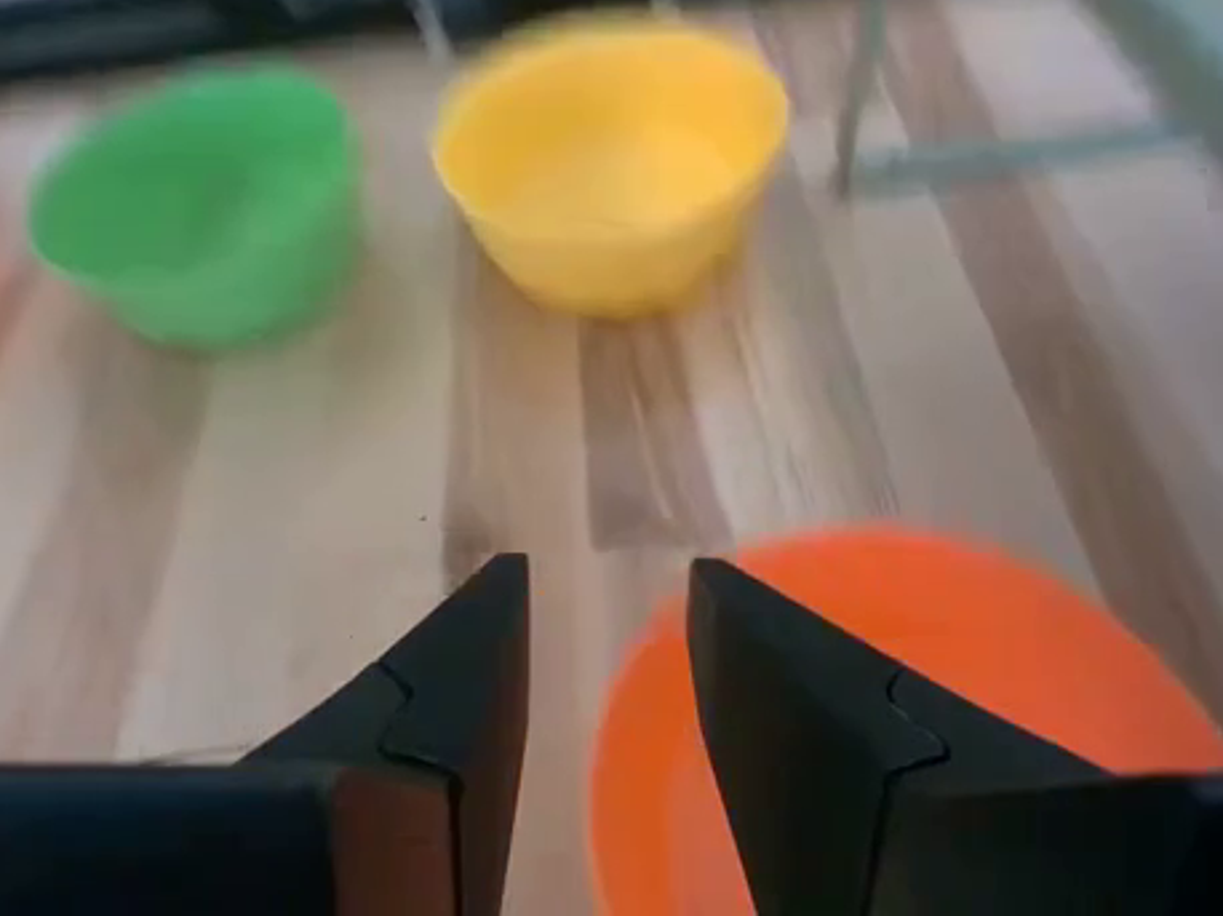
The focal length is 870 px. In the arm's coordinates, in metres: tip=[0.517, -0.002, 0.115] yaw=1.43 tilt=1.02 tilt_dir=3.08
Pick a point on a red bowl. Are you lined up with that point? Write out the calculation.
Red bowl: pixel (978, 644)
Spot straight below the gripper: (643, 804)
Gap right in the image: about 0.078 m
Gap up in the image: about 0.031 m
Image right, in the arm's axes = (cos(yaw), sin(yaw)) = (cos(1.43), sin(1.43)) = (0.140, 0.990)
Image up, in the arm's axes = (-sin(yaw), cos(yaw)) = (-0.990, 0.140)
Move = gap right * image right + gap up * image up = 0.078 * (0.140, 0.990) + 0.031 * (-0.990, 0.140) = (-0.020, 0.082) m
New position = tip + move = (0.517, -0.002) + (-0.020, 0.082) = (0.497, 0.080) m
Distance to move = sqrt((-0.020)^2 + 0.082^2) = 0.084 m
Lined up (within 0.02 m)? 0.084 >= 0.02, so no
